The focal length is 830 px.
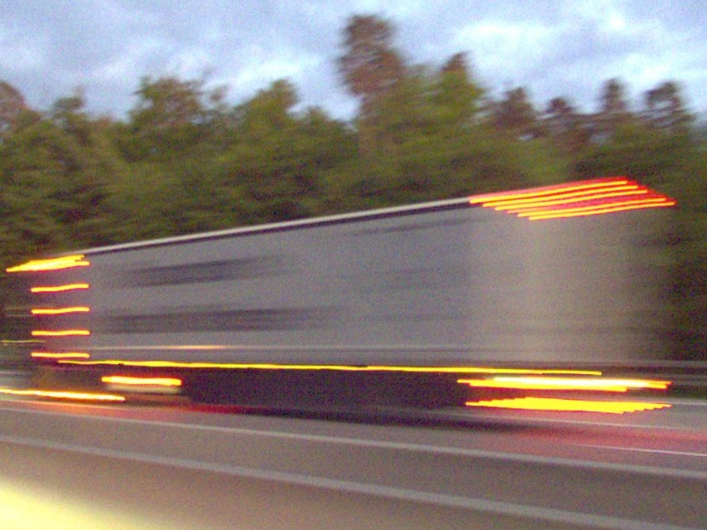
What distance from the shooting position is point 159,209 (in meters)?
59.0

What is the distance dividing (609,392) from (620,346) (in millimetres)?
2055

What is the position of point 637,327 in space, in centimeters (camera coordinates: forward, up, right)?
(1258, -92, 422)

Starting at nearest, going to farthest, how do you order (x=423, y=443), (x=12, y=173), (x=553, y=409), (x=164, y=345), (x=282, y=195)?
(x=423, y=443) → (x=553, y=409) → (x=164, y=345) → (x=282, y=195) → (x=12, y=173)

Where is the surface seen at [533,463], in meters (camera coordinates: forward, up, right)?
(10.46, -2.44, 2.26)

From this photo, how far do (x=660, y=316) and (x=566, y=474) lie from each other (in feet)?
12.7

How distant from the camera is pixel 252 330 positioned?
1737cm

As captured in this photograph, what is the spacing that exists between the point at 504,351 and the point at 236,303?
6.38 m

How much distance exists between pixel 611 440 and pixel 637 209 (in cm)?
361

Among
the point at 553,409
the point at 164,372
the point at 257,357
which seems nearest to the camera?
the point at 553,409

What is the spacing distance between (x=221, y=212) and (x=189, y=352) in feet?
123

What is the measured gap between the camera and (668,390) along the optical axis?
12330 millimetres

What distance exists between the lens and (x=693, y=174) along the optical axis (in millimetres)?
42366

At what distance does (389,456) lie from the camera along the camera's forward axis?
11020 mm

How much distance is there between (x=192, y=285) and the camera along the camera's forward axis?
1870cm

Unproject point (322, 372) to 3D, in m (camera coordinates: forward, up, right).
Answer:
(16.35, -2.09, -0.63)

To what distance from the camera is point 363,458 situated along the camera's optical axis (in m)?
10.8

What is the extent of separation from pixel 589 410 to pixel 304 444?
514 cm

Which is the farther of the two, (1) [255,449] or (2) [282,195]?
(2) [282,195]

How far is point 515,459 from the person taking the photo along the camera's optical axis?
35.1 feet

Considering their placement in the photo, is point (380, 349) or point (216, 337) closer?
point (380, 349)

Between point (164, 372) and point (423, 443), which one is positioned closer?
point (423, 443)

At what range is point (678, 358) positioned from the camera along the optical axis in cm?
1284
